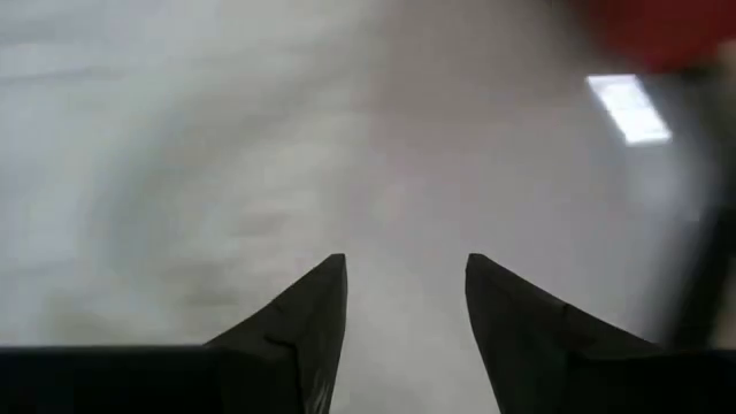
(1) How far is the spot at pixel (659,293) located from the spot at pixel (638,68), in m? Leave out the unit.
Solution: 0.17
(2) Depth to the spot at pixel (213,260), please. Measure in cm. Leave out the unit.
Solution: 15
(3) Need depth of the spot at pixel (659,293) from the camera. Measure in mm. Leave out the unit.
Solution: 279
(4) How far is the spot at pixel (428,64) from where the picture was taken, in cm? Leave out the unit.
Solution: 20
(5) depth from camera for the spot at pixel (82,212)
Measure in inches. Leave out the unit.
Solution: 5
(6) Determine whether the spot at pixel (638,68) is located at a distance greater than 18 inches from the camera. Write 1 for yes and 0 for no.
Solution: 0
